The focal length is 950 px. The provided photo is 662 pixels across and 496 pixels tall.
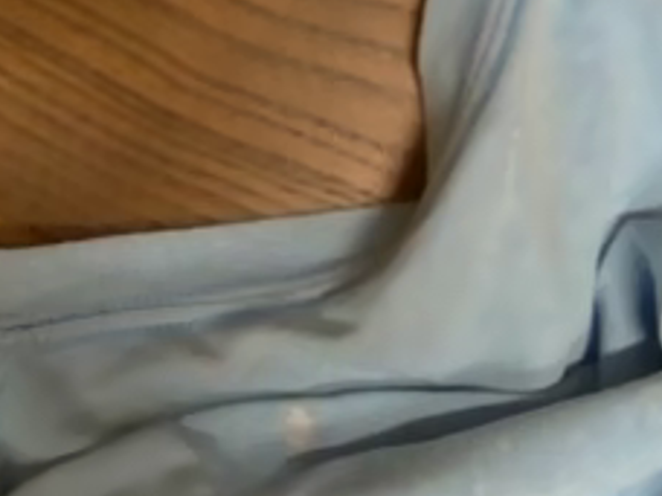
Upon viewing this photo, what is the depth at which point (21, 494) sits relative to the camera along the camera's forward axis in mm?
213

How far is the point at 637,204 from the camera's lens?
23.6 centimetres

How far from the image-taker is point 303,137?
22.3cm

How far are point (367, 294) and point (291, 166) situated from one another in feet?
0.113

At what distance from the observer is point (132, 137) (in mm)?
217

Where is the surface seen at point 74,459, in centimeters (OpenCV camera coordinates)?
(-6.1, 5.0, 21.6)

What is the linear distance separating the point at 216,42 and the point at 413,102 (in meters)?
0.048

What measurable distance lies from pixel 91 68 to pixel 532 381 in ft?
0.418

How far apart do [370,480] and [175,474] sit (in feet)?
0.149

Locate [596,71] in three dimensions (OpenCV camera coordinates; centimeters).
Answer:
(6.0, -4.0, 23.1)

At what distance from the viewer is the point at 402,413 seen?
0.748 ft

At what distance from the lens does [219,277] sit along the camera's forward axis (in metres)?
0.220

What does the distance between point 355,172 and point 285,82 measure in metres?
0.026

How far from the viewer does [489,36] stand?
0.225 meters

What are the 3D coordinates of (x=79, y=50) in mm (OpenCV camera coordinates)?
(-58, -45, 214)

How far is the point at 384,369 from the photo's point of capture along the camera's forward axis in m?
0.226

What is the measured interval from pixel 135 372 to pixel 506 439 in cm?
8.7

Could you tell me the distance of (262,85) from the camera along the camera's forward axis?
0.221 metres
